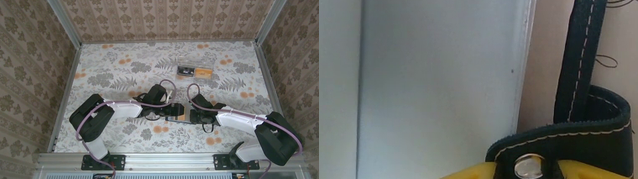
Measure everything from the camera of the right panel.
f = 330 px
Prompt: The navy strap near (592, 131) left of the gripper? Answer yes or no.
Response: no

